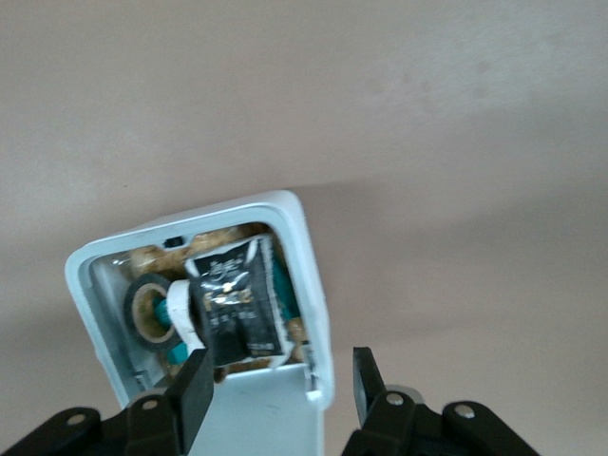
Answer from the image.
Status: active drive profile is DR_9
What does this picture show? It shows a pale plastic container with tape and a shiny packet inside, on a plain surface near a black gripper.
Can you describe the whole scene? A pale, rounded plastic container holds rolls of tape, a dark shiny packet and some other items. It rests on a plain beige surface that is mostly empty. Two black gripper fingers reach in from the bottom of the view.
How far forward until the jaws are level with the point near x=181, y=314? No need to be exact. 7 cm
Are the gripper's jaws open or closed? Open
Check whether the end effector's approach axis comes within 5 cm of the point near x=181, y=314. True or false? false
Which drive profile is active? DR_9
